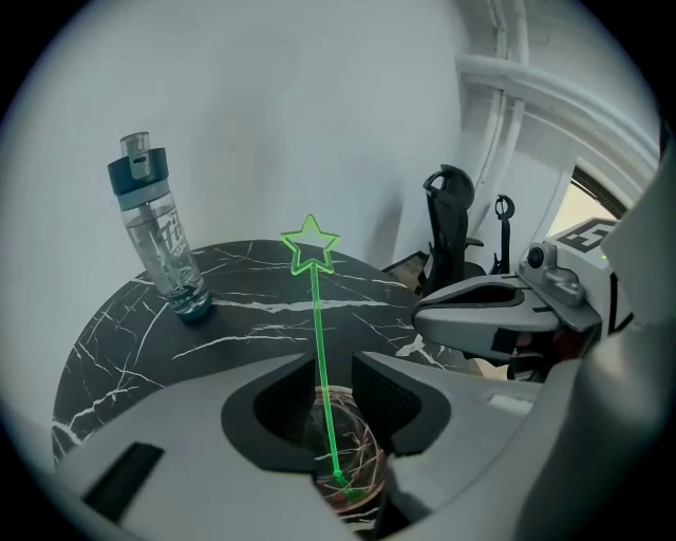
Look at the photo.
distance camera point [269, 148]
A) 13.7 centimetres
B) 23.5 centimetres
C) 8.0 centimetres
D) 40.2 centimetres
D
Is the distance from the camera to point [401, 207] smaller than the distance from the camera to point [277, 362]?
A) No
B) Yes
A
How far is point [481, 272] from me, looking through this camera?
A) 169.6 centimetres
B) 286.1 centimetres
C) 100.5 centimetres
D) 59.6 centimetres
C
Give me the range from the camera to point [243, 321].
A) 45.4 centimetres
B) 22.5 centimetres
B
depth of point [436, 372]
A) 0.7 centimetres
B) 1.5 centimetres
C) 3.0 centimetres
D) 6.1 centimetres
D
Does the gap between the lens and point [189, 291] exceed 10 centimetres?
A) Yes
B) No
A
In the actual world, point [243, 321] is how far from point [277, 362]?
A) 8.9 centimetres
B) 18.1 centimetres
B
